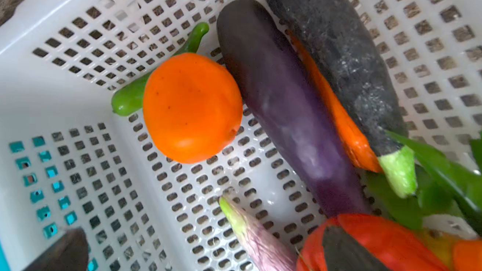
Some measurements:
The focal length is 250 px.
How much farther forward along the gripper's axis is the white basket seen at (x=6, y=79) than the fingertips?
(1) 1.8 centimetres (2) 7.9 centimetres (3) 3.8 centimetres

(2) 7.9 centimetres

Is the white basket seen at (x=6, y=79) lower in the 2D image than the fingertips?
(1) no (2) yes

(1) no

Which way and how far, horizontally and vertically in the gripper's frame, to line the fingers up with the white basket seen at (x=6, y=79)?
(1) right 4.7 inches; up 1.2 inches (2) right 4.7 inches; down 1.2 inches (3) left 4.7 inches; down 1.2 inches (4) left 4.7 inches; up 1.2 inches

(4) left 4.7 inches; up 1.2 inches

